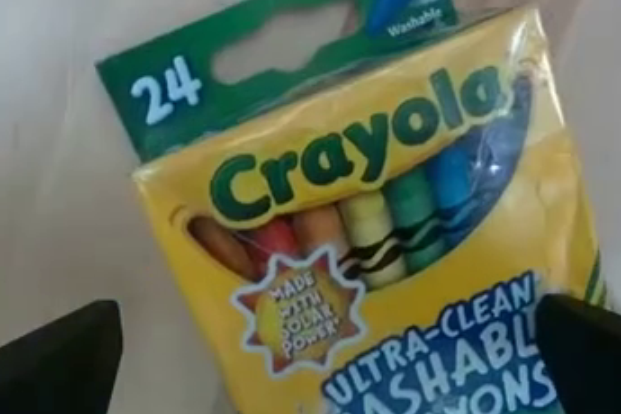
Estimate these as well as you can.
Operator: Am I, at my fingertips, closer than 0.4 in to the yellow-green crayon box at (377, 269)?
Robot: No
